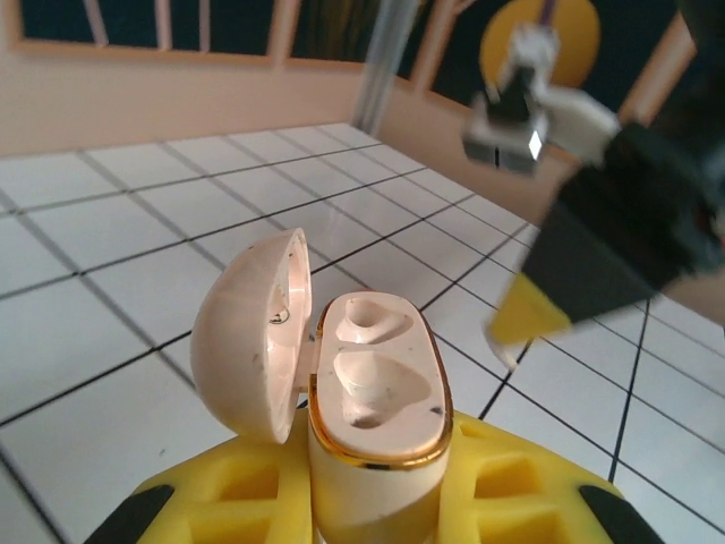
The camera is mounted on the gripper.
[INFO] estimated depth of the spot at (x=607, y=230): 18.9 centimeters
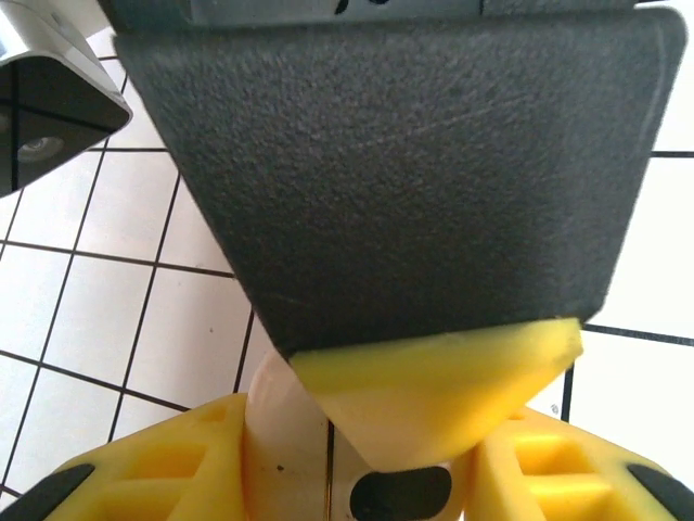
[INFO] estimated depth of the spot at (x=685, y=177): 22.6 centimeters
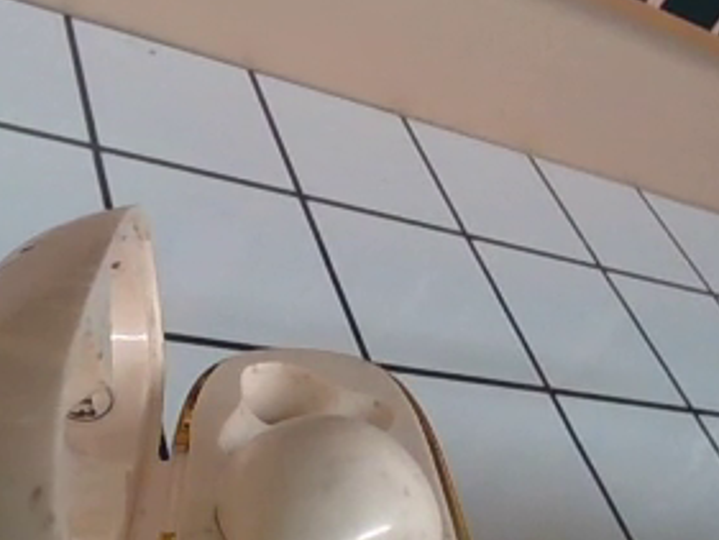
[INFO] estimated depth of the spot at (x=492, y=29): 56.2 centimeters
